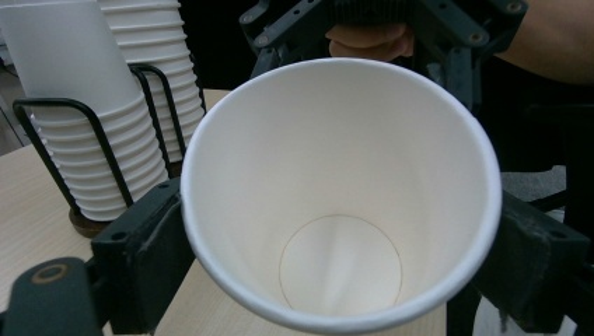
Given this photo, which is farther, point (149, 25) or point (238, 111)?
point (149, 25)

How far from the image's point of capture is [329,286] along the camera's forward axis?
119 millimetres

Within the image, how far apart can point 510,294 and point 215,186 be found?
76 mm

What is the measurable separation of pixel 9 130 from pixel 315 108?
1.662 m

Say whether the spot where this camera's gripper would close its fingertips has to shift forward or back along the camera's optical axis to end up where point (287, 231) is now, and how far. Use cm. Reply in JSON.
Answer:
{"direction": "forward", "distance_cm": 2.0}

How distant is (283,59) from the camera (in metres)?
0.154

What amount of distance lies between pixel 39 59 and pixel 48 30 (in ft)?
0.071

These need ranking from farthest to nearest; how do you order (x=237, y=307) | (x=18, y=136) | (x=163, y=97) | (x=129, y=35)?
(x=18, y=136)
(x=163, y=97)
(x=129, y=35)
(x=237, y=307)

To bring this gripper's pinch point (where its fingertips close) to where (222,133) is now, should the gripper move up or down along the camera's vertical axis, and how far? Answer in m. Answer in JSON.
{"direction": "up", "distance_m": 0.018}

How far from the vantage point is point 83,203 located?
0.891 ft

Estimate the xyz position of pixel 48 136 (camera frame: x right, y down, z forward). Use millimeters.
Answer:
(-197, -25, 239)

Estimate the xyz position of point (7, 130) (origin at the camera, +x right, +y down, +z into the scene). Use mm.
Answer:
(-1194, -155, 1246)

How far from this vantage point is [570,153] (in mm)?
330

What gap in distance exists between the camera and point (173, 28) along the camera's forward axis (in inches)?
12.08

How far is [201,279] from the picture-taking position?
234mm

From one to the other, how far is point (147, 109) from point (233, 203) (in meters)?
0.232

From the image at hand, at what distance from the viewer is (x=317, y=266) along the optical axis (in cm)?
12.7

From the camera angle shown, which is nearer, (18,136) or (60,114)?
(60,114)

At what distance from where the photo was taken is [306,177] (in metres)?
0.121

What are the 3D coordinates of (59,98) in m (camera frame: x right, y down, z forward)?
(-0.174, -0.051, 0.220)

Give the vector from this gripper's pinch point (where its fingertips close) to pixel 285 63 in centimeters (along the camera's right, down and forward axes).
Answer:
(-1.6, -6.1, 4.2)

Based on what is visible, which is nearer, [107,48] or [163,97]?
[107,48]

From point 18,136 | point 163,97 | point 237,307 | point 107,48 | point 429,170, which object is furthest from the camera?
point 18,136

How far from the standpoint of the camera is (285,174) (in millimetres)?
115

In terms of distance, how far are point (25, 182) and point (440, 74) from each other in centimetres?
46.3

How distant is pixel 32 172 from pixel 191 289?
31.7 centimetres

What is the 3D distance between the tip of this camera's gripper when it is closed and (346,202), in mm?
23
